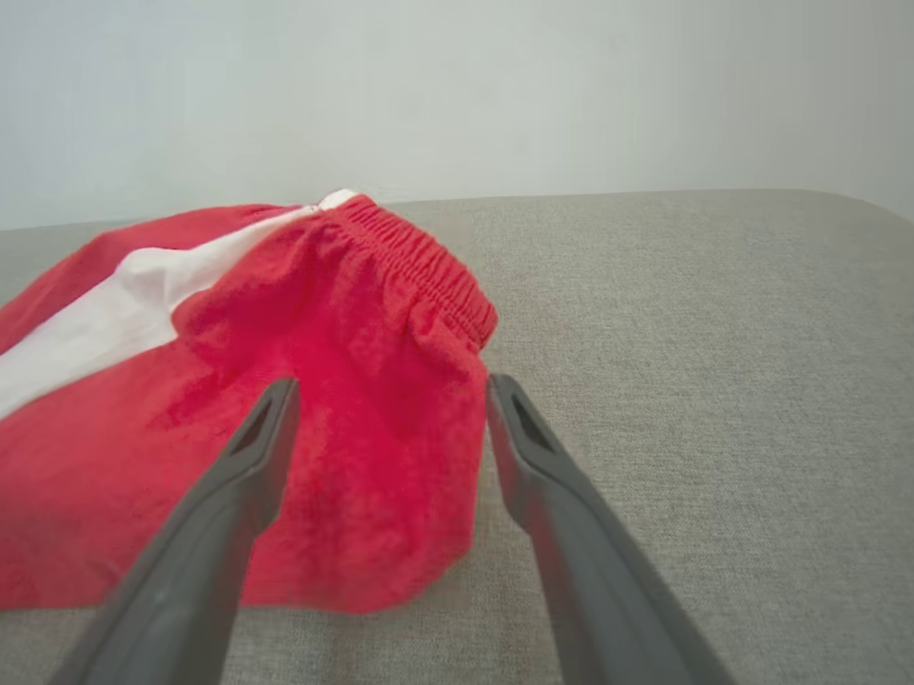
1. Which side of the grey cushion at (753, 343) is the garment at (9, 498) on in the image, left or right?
left
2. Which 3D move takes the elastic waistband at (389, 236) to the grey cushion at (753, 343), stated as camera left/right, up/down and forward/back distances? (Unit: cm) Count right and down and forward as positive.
+17.6, +2.8, +7.9
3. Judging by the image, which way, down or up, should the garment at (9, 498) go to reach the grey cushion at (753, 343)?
up
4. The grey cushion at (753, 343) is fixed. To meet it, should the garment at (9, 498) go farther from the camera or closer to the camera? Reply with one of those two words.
farther
